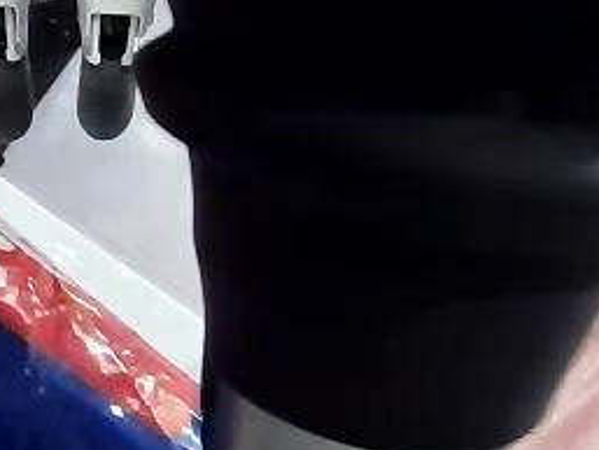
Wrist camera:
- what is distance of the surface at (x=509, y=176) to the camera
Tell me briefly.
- Relative to the camera, the surface at (x=509, y=176) sits at a depth of 0.057 meters.
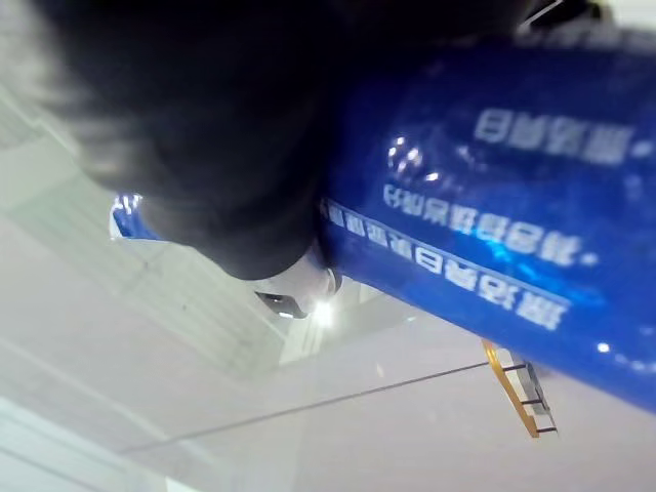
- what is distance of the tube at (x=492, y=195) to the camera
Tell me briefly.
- Relative to the camera, the tube at (x=492, y=195) sits at a depth of 0.057 meters.
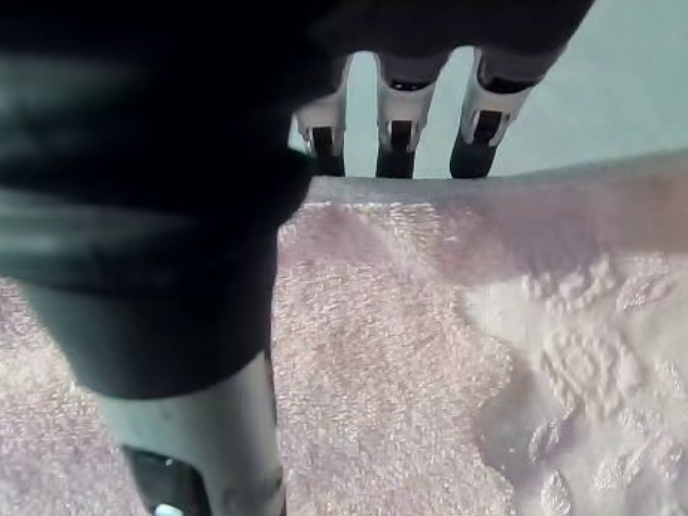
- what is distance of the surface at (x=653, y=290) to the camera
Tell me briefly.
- Relative to the camera, the surface at (x=653, y=290) sits at a depth of 0.192 meters.
